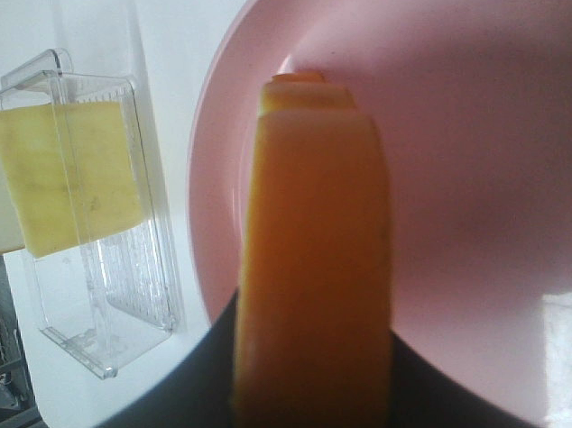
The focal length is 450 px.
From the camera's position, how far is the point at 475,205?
0.139m

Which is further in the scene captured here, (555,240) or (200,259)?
(200,259)

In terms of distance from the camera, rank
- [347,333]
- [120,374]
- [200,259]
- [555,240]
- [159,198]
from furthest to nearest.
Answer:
[120,374], [159,198], [200,259], [555,240], [347,333]

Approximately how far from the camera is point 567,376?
0.431ft

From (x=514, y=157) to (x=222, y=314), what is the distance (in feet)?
0.297

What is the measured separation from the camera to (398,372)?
76 millimetres

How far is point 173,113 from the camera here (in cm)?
25.6

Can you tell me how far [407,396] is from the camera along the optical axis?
0.225 ft

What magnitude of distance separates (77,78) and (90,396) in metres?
0.359

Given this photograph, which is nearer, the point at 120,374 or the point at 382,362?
the point at 382,362

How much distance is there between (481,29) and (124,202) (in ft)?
0.732

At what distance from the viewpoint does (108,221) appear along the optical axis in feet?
0.884

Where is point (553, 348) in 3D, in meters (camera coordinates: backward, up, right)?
(-0.132, -0.038, 0.076)

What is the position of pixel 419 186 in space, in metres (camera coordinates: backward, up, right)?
(-0.149, 0.009, 0.044)

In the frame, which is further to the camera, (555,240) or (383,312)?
(555,240)

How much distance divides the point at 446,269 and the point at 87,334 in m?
0.284

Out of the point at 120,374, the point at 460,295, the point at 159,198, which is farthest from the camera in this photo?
the point at 120,374

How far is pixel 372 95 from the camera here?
15.0 centimetres

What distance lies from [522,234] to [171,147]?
0.643 feet

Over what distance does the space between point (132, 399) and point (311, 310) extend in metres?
0.386

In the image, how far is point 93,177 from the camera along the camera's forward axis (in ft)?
0.854

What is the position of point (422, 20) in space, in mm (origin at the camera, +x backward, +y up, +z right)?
(-131, 57, 40)

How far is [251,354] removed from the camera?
61 millimetres
